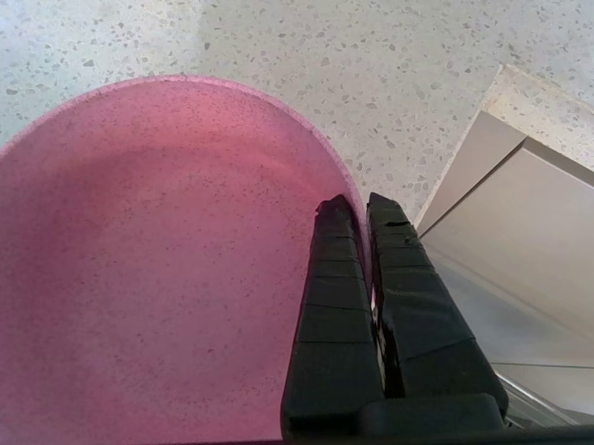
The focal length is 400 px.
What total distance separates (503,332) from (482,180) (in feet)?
1.185

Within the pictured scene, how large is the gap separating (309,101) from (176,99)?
0.277ft

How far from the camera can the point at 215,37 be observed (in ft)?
0.756

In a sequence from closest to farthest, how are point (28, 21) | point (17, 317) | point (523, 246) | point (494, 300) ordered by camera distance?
point (17, 317)
point (28, 21)
point (523, 246)
point (494, 300)

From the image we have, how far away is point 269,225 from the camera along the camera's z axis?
17.4cm

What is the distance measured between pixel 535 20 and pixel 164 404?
0.978 feet

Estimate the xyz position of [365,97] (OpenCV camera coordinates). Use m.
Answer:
(0.038, -0.069, 0.221)

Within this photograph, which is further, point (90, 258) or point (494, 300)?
point (494, 300)

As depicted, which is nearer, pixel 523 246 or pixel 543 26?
pixel 543 26

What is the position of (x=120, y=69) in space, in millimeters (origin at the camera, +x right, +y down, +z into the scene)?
(-93, -81, 220)

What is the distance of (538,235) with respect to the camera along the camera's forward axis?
0.331 metres

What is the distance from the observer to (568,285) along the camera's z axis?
36.8 cm

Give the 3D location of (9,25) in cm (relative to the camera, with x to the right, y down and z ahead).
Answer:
(-15.3, -10.6, 22.8)

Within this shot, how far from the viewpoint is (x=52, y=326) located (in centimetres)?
15.4

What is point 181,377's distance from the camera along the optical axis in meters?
0.161

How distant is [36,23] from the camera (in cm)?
22.9

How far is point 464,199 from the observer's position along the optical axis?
34.7 centimetres

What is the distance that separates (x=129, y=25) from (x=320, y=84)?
0.364 ft

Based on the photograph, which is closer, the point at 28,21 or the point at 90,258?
the point at 90,258

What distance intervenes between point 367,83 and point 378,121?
2.6cm

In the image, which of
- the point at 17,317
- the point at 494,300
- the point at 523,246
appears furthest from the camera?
the point at 494,300

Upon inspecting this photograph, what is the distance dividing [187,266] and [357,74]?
0.140 meters

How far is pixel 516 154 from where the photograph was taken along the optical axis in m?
0.270
